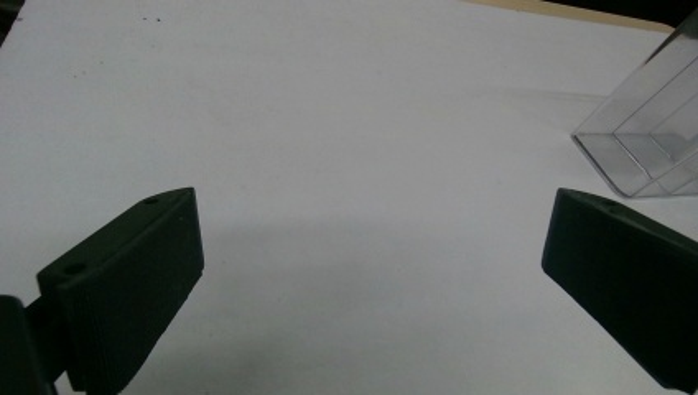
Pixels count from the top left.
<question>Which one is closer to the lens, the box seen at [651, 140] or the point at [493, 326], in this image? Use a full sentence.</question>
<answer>Between the box seen at [651, 140] and the point at [493, 326], the one more in the foreground is the point at [493, 326].</answer>
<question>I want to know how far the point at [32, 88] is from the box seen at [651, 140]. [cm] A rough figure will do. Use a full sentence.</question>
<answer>The Euclidean distance from the point at [32, 88] to the box seen at [651, 140] measures 32 cm.</answer>
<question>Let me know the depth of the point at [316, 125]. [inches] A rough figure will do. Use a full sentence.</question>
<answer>Seen from the camera, the point at [316, 125] lies at a depth of 8 in.</answer>
